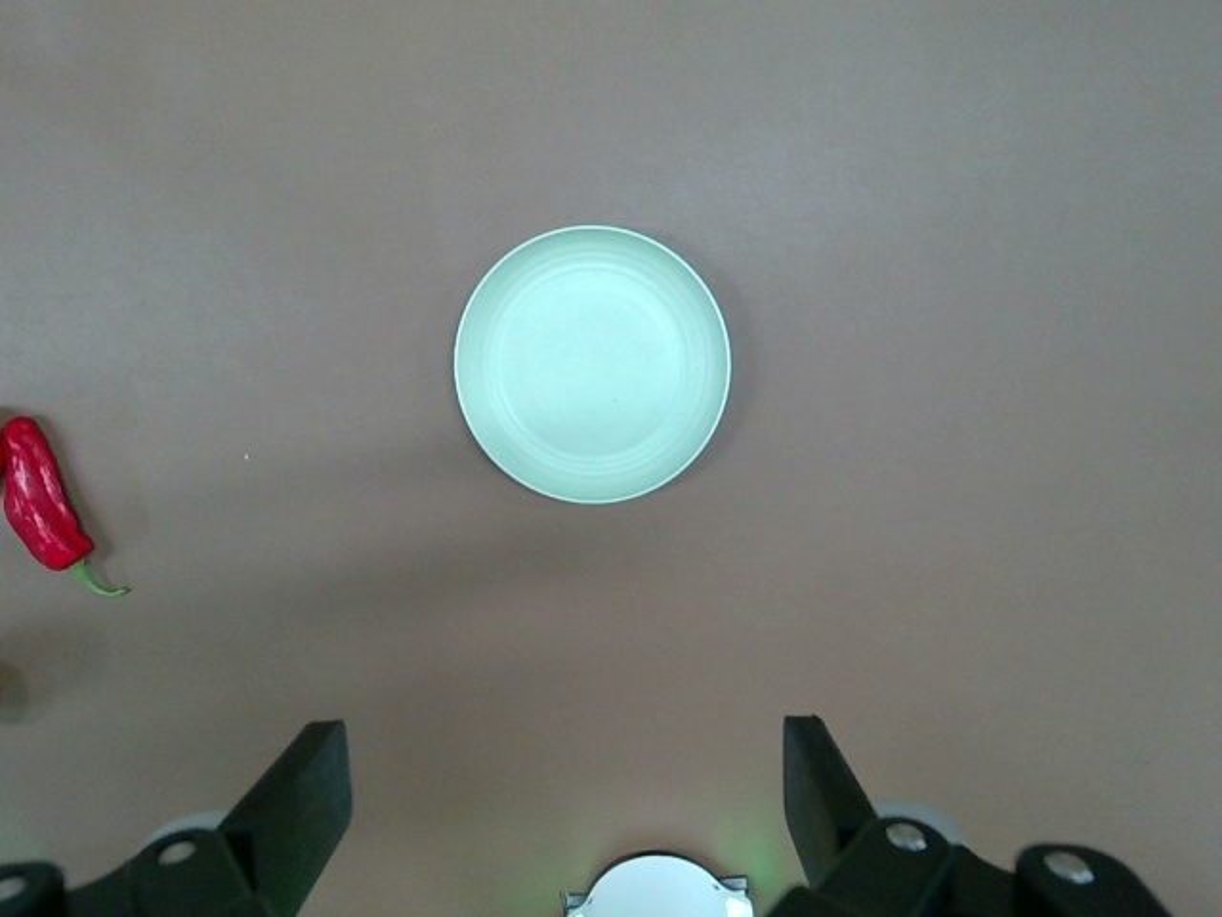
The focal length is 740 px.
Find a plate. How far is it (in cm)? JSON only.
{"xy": [592, 348], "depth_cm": 61.0}
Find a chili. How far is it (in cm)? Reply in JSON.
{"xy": [41, 514], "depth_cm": 62.5}
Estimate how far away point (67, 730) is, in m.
0.708
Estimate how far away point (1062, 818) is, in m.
0.690
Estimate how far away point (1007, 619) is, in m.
0.651
